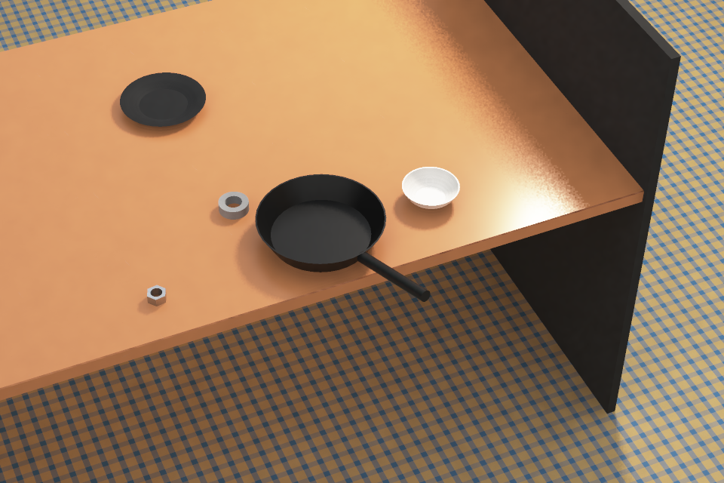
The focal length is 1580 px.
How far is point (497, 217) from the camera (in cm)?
296.5
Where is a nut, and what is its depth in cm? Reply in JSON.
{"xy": [156, 291], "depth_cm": 280.8}
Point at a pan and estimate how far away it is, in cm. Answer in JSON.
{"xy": [327, 226], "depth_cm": 293.8}
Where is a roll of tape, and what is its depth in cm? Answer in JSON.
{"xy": [233, 199], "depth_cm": 298.0}
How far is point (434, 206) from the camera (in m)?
2.943
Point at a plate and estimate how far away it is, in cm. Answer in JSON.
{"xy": [163, 99], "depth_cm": 320.2}
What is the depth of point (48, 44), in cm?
333.7
